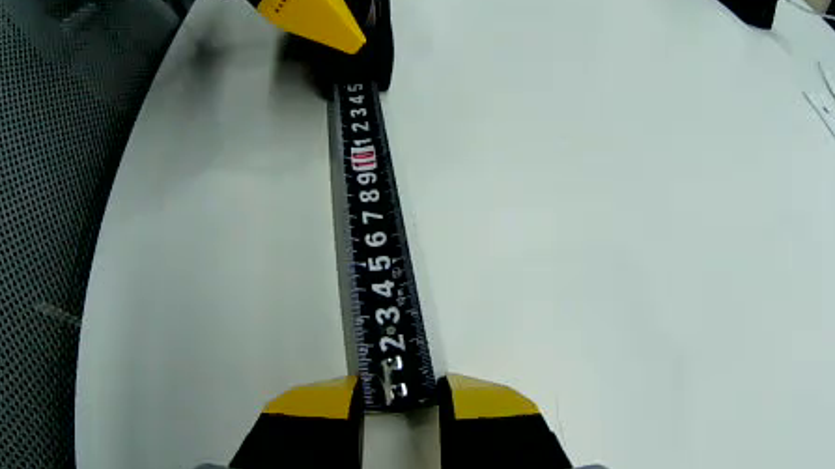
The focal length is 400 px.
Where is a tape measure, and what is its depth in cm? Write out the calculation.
Position in the image: (380, 294)
Opposite edges: (339, 254), (405, 241)
Size in pixels = sqrt((405 - 339)**2 + (254 - 241)**2) = 67 px
Actual size ~ 2.4 cm
Distance = focal length * actual size / size in pixels = 400 * 2.4 / 67 = 14.3 cm
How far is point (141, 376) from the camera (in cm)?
12.5
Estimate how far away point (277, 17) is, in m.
0.16
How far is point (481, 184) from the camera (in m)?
0.17
